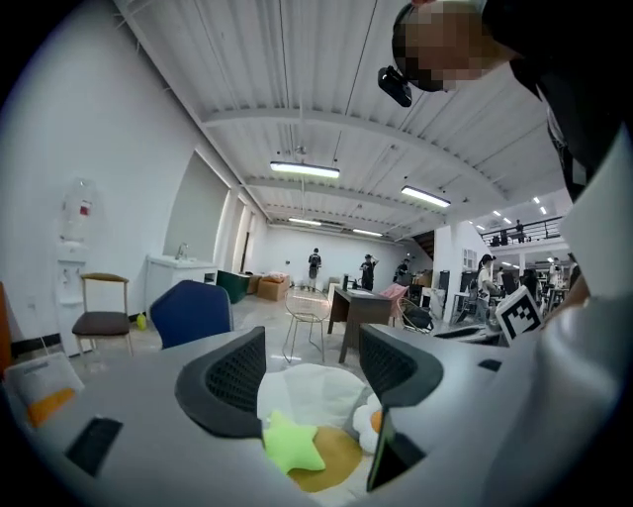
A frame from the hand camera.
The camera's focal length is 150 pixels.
Prompt: Determine the additional camera distance of the surface at (x=285, y=245) over the surface at (x=276, y=179).
Response: 1.25 meters

Prompt: Which is farther from the spot the photo was taken from, the surface at (x=341, y=146) or the surface at (x=286, y=256)?
Response: the surface at (x=286, y=256)

Prompt: depth of the surface at (x=262, y=208)
Response: 4.46 meters

Prompt: The surface at (x=434, y=256): more than 8 meters from the lens or not? Reply YES or NO.
Response: NO

